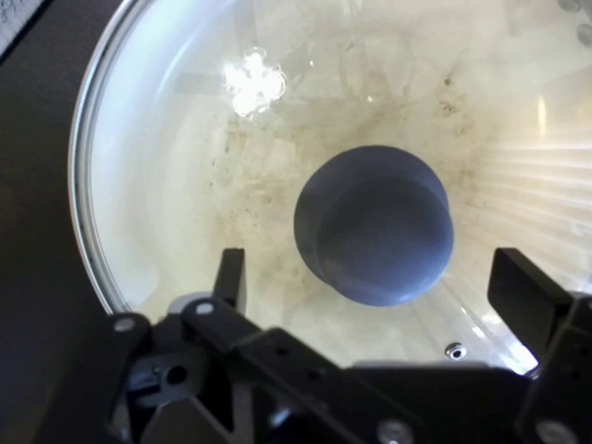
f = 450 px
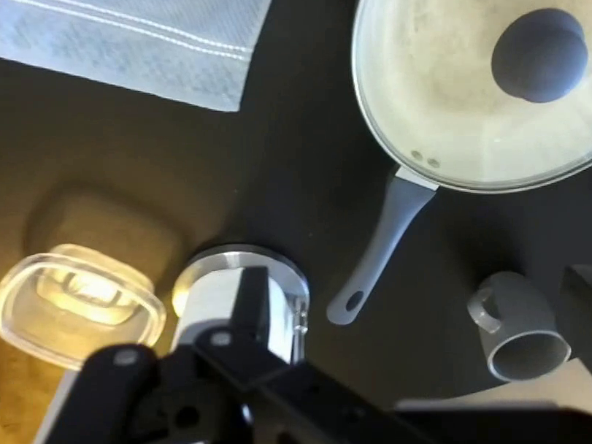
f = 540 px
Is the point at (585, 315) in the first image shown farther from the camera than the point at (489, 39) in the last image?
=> no
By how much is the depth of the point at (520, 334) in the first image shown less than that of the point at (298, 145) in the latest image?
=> 38.5 cm
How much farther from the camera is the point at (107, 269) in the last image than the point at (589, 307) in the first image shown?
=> 47.5 cm
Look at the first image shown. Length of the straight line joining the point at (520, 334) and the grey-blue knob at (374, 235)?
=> about 5.7 cm
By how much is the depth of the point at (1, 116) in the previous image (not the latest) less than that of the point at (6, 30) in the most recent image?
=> 20.6 cm
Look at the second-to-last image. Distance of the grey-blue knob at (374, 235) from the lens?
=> about 16.9 cm
